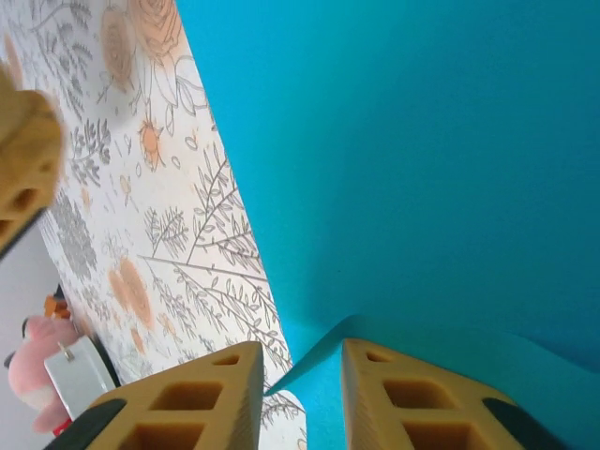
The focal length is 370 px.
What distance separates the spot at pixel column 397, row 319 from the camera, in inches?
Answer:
3.0 in
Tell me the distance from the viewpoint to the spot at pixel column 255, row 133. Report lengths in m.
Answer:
0.093 m
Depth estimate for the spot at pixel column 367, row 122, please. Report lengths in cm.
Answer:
6.8 cm
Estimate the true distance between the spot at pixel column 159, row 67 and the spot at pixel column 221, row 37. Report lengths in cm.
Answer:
4.0 cm
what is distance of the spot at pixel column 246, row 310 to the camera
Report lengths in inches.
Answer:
5.0 in
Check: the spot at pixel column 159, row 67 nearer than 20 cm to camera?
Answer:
yep
